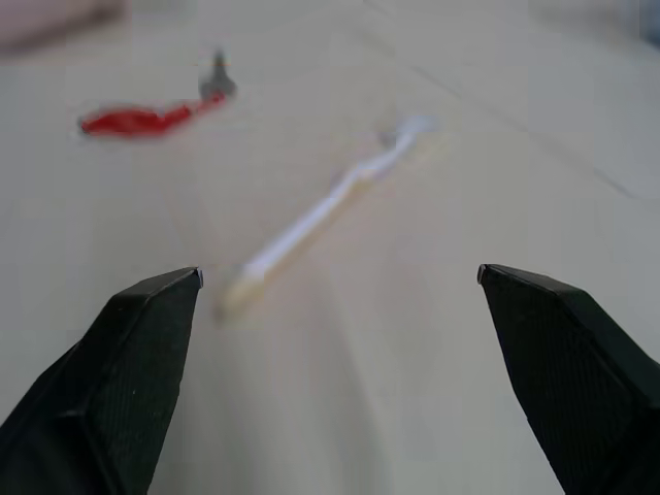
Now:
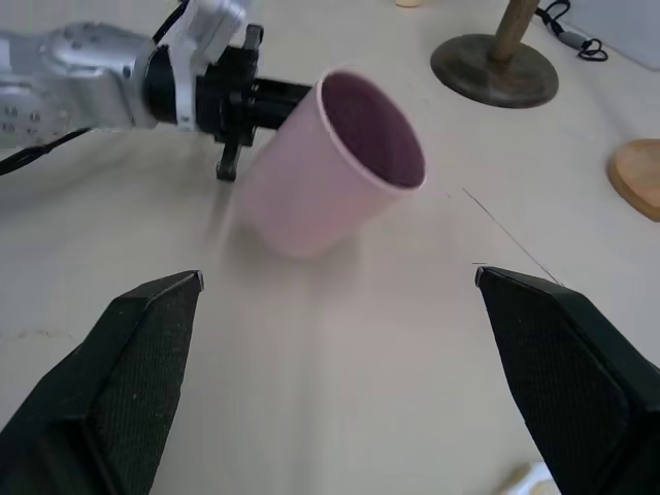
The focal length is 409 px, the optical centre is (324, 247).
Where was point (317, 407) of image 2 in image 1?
[126, 200]
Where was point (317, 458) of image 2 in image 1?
[134, 240]
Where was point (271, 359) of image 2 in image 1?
[68, 172]
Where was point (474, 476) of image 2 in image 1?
[294, 210]
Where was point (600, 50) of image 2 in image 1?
out of view
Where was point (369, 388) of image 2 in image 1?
[180, 170]
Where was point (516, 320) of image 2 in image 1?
on the gripper
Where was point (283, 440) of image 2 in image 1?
[95, 236]
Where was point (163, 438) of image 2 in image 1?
on the gripper
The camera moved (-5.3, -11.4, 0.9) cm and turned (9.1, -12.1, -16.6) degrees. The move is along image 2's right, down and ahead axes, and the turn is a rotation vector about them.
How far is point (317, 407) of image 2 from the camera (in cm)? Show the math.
Same point in image 1: (126, 200)
Lens distortion: small
With the camera's turn undone = (126, 200) rotated by (-9.1, 12.1, 16.6) degrees = (236, 227)
Parallax in y = 227 − 407 = -180 px
Pixels from centre = 227 − 247 = -20 px
Depth = (focal length × move down − pixels from centre × move ahead) ÷ parallax = (409 × (-11.4) − (-20) × 0.9) ÷ (-180) = (-4662.6 − (-18)) ÷ (-180) = -4644.6 ÷ (-180) = 25.8 cm
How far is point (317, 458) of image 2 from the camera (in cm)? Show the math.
Same point in image 1: (134, 240)
Lens distortion: small
With the camera's turn undone = (134, 240) rotated by (-9.1, 12.1, 16.6) degrees = (230, 264)
Parallax in y = 264 − 458 = -194 px
Pixels from centre = 264 − 247 = 17 px
Depth = (focal length × move down − pixels from centre × move ahead) ÷ parallax = (409 × (-11.4) − 17 × 0.9) ÷ (-194) = (-4662.6 − 15.3) ÷ (-194) = -4677.9 ÷ (-194) = 24.1 cm
